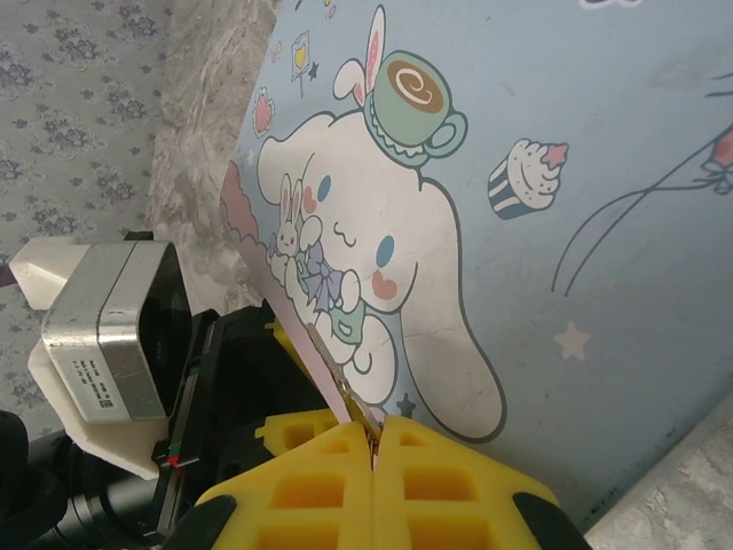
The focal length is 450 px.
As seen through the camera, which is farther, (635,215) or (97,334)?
(97,334)

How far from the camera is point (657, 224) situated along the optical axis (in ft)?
0.22

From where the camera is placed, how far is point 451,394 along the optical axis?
92mm

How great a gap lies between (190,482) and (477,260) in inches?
3.94

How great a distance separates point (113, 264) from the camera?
0.426 ft

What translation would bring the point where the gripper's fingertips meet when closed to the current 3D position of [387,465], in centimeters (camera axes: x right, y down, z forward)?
(0.2, -0.5, -2.2)

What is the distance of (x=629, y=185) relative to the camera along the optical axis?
0.07 m

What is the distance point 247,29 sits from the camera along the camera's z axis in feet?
1.24

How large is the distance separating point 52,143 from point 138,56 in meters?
0.17

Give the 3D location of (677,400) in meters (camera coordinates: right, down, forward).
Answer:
(0.045, 0.018, 0.064)

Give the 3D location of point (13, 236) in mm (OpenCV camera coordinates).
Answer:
(-447, -48, 557)

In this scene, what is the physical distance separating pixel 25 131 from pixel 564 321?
0.69 metres

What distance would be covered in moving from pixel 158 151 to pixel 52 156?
14.0cm

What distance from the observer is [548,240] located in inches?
3.14

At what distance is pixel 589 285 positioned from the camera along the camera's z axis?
0.07 metres

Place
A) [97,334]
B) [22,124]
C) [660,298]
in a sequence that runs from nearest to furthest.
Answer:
[660,298] → [97,334] → [22,124]

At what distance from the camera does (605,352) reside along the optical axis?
0.234ft

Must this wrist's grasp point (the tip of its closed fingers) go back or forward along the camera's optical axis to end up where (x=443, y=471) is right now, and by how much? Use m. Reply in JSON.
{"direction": "back", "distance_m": 0.022}

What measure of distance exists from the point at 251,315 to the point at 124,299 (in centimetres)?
6.2

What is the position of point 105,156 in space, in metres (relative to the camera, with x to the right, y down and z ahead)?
(-0.362, -0.163, 0.610)

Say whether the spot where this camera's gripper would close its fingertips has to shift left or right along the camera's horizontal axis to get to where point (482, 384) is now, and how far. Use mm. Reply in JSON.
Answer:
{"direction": "right", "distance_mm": 21}

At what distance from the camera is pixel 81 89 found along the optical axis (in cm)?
58.2

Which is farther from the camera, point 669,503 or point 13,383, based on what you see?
point 13,383

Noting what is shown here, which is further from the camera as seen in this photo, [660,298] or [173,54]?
[173,54]

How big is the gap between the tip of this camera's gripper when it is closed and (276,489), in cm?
3.0

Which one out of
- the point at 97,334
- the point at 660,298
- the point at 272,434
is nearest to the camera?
the point at 660,298
